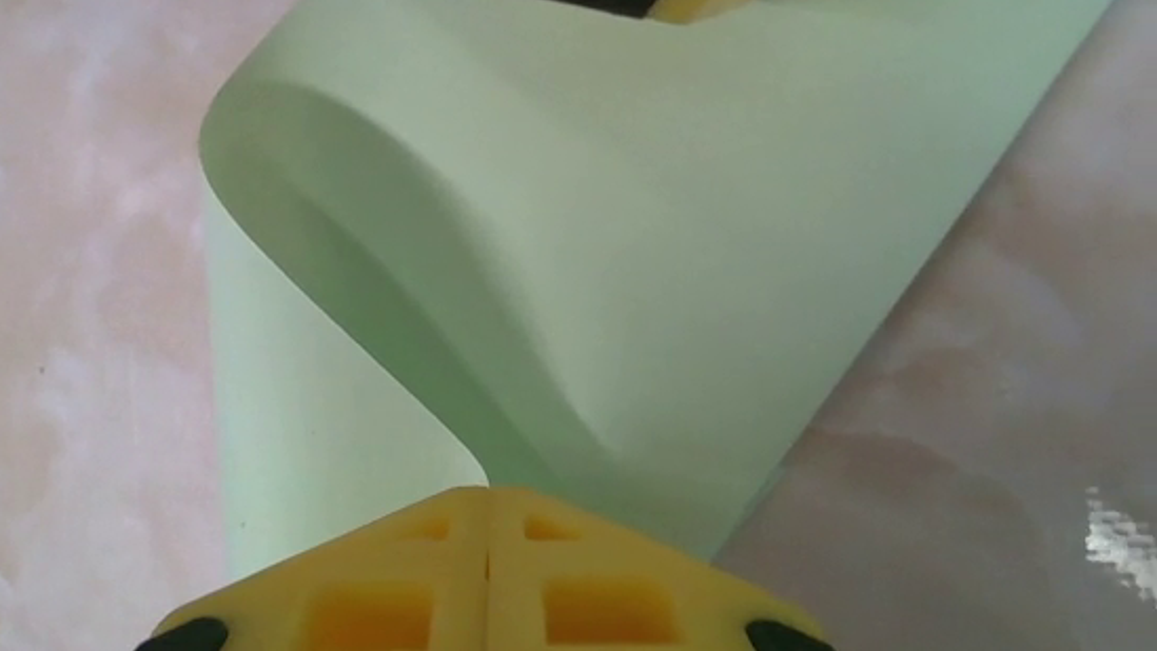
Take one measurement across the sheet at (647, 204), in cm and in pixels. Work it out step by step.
Real size ≈ 12.9 cm
Opposite edges: (218, 386), (1098, 15)
Size in pixels = √((1098 − 218)² + (386 − 15)²) = 955 px
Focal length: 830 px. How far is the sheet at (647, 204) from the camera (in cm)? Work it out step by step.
Depth = focal length × real size / size in pixels = 830 × 12.9 / 955 = 11.2 cm
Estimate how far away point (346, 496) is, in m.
0.121
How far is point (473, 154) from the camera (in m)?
0.119
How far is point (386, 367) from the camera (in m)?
0.120
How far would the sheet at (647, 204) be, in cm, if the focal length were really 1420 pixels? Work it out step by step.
Depth = focal length × real size / size in pixels = 1420 × 12.9 / 955 = 19.2 cm
